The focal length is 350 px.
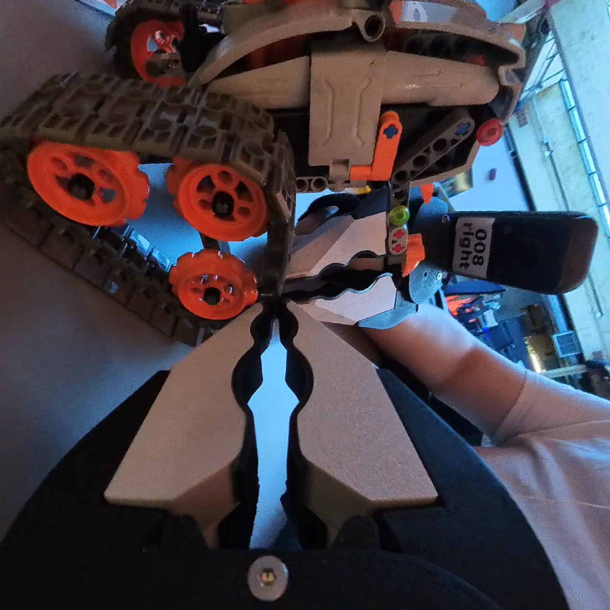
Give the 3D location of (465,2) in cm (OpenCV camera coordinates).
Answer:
(4.9, -9.4, 12.3)

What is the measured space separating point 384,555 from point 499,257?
0.744ft

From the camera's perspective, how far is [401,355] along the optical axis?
44.9cm

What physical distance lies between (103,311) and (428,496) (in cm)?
12.8

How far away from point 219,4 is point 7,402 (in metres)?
0.16

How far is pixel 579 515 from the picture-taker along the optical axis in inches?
12.22

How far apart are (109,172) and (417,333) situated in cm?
38.6

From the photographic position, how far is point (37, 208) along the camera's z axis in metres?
0.11

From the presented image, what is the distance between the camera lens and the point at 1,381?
0.09 meters

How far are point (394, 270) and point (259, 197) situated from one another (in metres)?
0.16

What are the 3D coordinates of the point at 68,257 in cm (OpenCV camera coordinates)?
(-8.7, -1.7, 12.3)

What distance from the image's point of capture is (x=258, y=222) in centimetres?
11.2

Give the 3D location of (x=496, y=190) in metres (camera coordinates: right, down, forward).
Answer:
(2.253, -1.323, 4.475)

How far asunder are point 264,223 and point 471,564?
0.10 m

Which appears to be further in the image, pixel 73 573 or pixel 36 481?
pixel 36 481

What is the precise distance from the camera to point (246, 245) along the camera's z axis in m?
0.24

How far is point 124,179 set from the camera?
0.337ft

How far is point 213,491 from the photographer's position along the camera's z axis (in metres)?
0.06

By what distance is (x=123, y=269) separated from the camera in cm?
13.8
